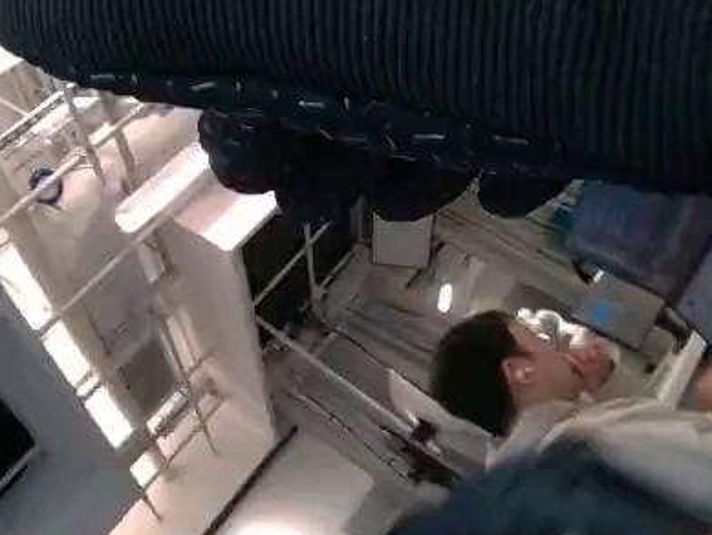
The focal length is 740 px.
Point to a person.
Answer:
(595, 424)

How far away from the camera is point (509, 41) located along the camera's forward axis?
70mm

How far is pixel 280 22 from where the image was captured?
0.247ft

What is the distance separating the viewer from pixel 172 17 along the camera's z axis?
8.0cm

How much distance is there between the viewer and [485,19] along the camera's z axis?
70 millimetres

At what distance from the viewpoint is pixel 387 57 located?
0.241ft
